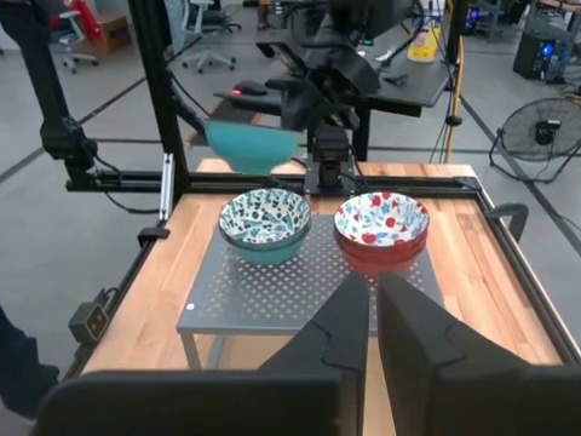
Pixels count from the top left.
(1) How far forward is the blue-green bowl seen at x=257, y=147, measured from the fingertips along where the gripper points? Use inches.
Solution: 13.4 in
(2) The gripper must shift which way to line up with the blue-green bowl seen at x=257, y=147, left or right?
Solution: left
